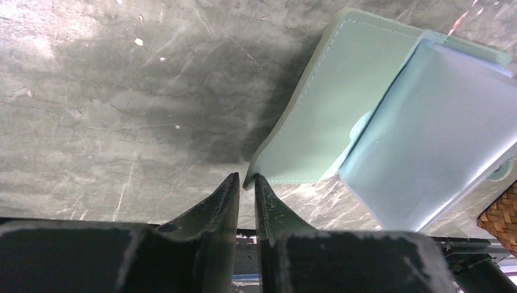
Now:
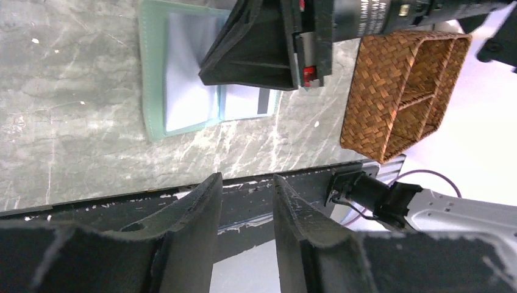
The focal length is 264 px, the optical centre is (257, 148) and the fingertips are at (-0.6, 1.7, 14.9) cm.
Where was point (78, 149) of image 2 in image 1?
[159, 176]
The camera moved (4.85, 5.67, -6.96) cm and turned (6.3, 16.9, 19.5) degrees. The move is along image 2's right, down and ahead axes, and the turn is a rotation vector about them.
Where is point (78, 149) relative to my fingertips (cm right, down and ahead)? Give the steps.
In image 1: (159, 176)
Lens distortion: small
With the camera's turn undone = (159, 176) rotated by (-6.3, -16.9, -19.5) degrees = (78, 266)
Parallax in y = 266 − 149 = 117 px
Pixels from centre = 266 − 148 = 118 px
Depth = (focal length × move down − pixels from centre × move ahead) ÷ parallax = (264 × 5.67 − 118 × (-6.96)) ÷ 117 = (1496.88 − (-821.28)) ÷ 117 = 2318.16 ÷ 117 = 19.8 cm
Right of the camera ≈ -13.6 cm
Down from the camera ≈ 0.1 cm
Offset = (right, down, depth) − fingertips = (-13.6, 0.1, 19.8) − (-0.6, 1.7, 14.9) = (-13.0, -1.6, 4.9) cm
Between the fingers? no
